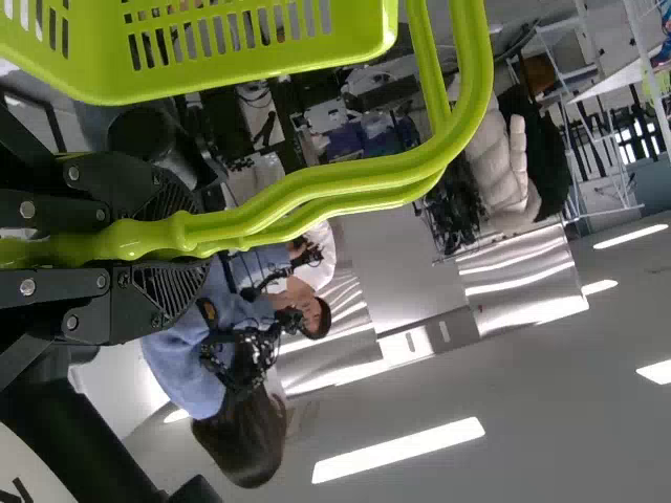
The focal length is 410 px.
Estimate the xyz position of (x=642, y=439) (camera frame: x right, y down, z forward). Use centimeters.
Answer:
(167.4, 104.8, 222.2)

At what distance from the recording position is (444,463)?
100.78 inches

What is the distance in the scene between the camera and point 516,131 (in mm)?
3007

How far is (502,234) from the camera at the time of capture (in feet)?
11.161

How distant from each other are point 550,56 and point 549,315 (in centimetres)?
221.9

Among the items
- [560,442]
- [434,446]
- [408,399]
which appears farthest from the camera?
[408,399]

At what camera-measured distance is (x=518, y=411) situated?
2.873m

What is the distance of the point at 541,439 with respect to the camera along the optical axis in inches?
97.95

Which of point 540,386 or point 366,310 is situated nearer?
point 540,386

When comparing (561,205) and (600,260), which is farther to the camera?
(600,260)

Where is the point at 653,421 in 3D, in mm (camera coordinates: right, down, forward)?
(1825, 999, 2334)

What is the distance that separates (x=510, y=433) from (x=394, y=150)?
2.653 m

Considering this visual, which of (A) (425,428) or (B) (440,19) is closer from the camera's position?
(B) (440,19)

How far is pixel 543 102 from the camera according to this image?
356.1 cm

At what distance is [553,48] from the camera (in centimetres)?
346.0

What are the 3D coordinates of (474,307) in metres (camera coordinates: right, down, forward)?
(1.293, 0.557, 3.807)

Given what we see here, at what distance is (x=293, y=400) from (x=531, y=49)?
3943mm

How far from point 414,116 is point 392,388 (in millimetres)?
2495

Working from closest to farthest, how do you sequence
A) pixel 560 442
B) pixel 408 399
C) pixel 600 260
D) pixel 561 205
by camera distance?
pixel 560 442 < pixel 561 205 < pixel 408 399 < pixel 600 260

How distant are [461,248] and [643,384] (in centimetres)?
159.1

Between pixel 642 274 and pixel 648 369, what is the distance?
2623mm

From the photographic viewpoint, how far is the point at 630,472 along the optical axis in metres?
2.029

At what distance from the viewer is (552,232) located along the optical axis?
3636 mm
